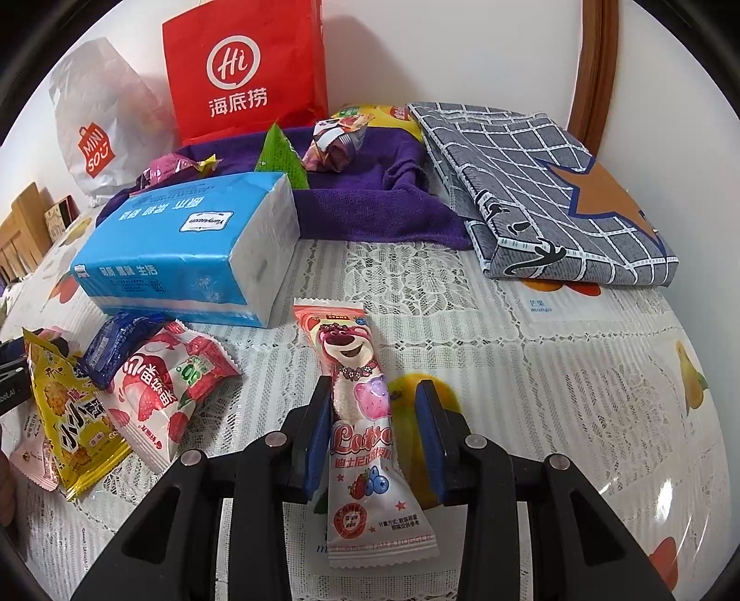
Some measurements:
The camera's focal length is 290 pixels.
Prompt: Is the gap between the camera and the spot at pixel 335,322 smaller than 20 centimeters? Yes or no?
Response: Yes

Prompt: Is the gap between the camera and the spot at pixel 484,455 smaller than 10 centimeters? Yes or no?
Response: Yes

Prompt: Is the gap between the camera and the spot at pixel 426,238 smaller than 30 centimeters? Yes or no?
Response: Yes

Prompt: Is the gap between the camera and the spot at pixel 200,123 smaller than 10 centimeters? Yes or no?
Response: No

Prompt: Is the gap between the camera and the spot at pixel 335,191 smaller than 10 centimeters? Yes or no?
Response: No

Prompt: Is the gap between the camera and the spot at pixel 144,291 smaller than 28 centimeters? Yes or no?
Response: Yes

